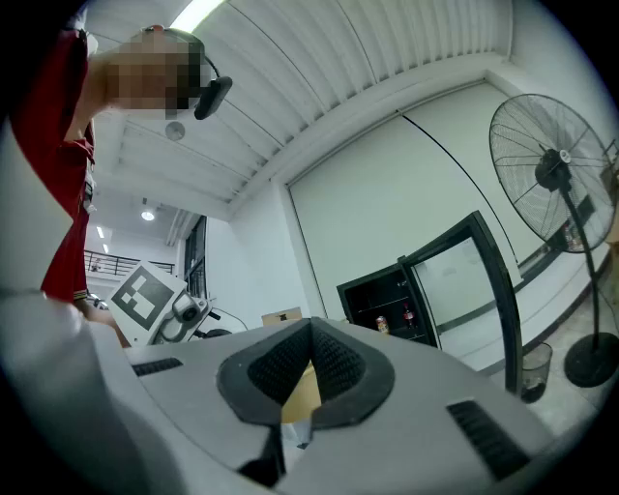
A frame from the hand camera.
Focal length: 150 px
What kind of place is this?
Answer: It is an indoor room with white walls and a white ribbed ceiling.
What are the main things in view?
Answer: A person, a standing fan, an open cabinet or mini fridge, a bin and a gripper
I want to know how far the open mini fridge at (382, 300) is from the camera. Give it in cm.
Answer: Around 75 centimeters
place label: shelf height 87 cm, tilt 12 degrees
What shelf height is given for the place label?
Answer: 87 cm
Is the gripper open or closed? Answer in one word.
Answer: Closed
